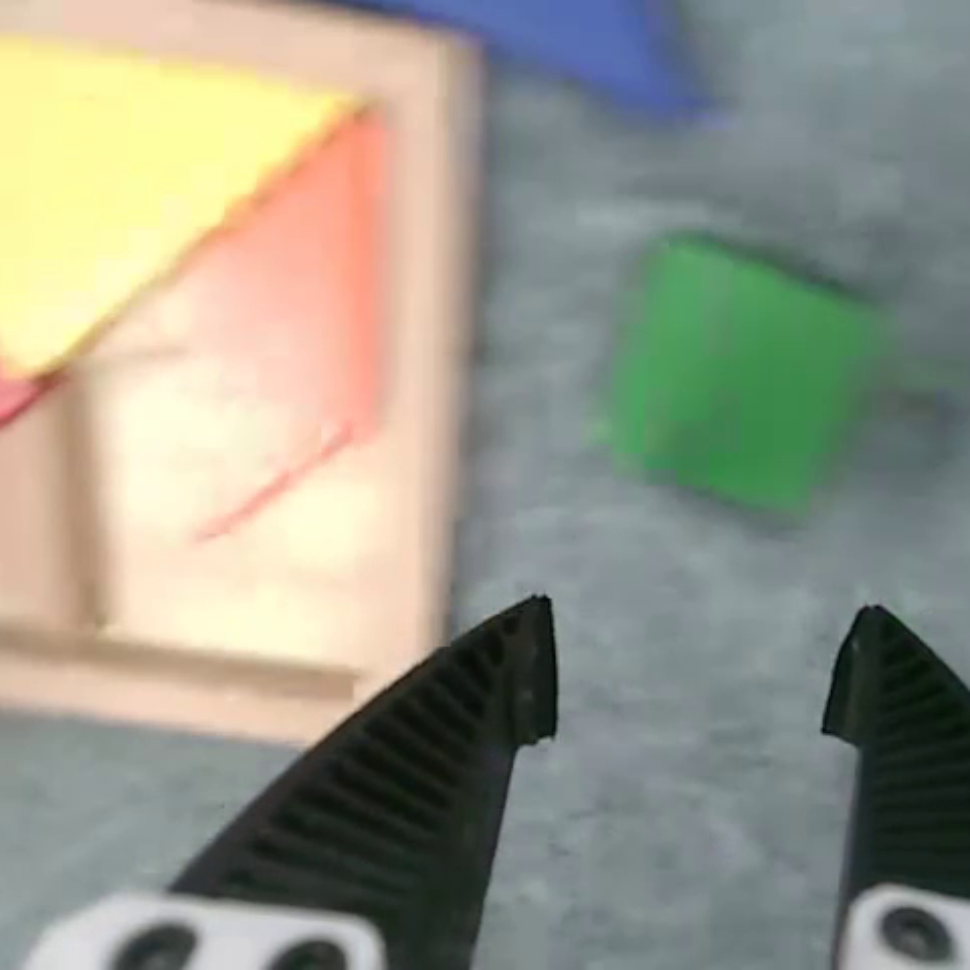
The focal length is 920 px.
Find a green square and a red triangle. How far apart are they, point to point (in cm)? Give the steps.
Green square: pixel (744, 368), depth ~ 14.8 cm
Red triangle: pixel (269, 314), depth ~ 14.8 cm
Difference in the image plane ~ 7.7 cm
Depth difference = 14.8 - 14.8 = 0.0 cm
Total distance = sqrt(difference in the image plane**2 + depth difference**2) = sqrt(7.7**2 + 0.0**2) = 7.7 cm
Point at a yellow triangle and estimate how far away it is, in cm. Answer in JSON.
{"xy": [108, 160], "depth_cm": 14.2}
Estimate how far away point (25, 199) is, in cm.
14.3
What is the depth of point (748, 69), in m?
0.141
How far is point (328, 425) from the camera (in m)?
0.156
